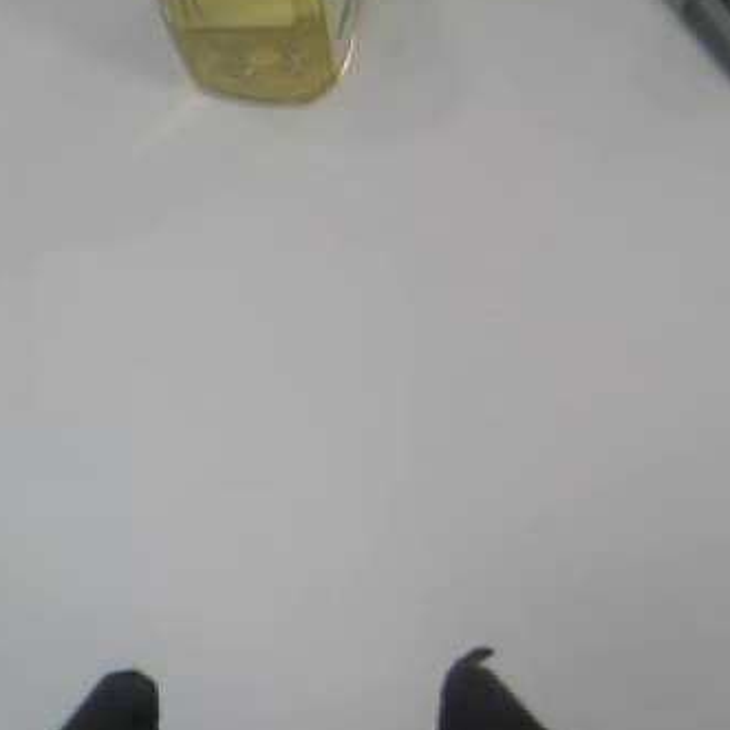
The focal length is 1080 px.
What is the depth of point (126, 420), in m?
0.378
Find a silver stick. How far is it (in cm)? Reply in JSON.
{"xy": [702, 12], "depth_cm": 36.7}
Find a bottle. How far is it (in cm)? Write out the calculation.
Location: (250, 25)
Edges: (170, 37), (356, 37)
Span in pixels = 356 - 170 = 186 px
Physical span ~ 6.6 cm
Depth = focal length * physical span / span in pixels = 1080 * 6.6 / 186 = 38.3 cm
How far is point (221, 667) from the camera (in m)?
0.360
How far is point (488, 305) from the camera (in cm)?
36.7
